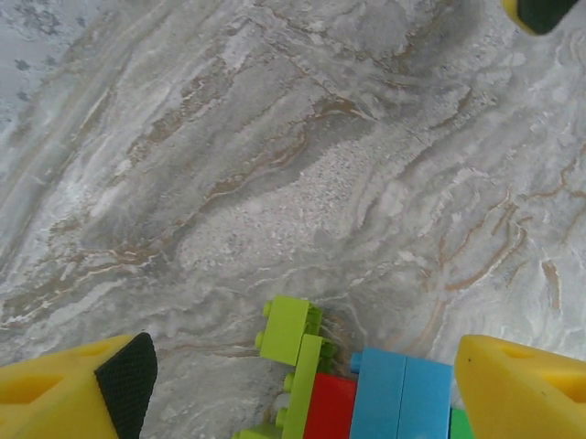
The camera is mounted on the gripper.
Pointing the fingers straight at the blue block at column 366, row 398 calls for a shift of 0.028 meters right and 0.063 meters down.
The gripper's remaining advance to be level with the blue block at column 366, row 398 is 0.037 meters.
